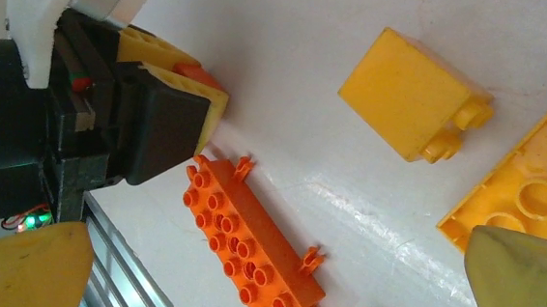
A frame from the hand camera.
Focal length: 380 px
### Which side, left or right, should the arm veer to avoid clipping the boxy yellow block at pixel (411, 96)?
left

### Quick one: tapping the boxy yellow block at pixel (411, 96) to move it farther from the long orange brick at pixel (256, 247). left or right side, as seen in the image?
left

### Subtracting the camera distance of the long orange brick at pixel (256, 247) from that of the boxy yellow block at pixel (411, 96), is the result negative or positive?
negative

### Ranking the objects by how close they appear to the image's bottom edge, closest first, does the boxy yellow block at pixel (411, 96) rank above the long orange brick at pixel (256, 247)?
no

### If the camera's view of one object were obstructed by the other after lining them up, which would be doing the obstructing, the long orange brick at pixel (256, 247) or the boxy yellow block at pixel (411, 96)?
the boxy yellow block

